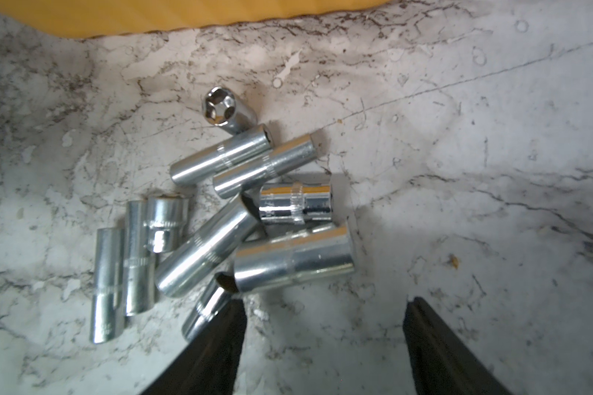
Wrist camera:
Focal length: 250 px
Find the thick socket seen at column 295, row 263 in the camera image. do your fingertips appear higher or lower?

lower

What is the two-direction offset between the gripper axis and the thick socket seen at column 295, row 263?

13 millimeters to the left, 17 millimeters up

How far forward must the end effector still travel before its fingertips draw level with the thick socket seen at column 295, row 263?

about 9 millimeters

